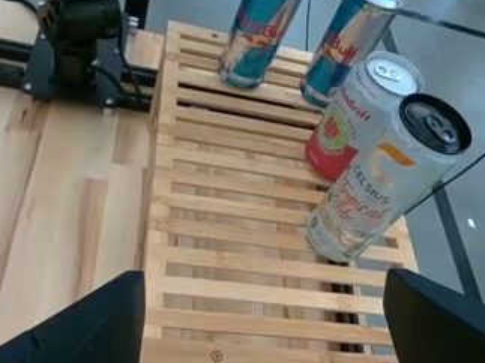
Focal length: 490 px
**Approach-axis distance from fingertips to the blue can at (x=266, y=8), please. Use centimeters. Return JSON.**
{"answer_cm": 38.3}

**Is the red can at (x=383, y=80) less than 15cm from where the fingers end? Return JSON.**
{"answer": false}

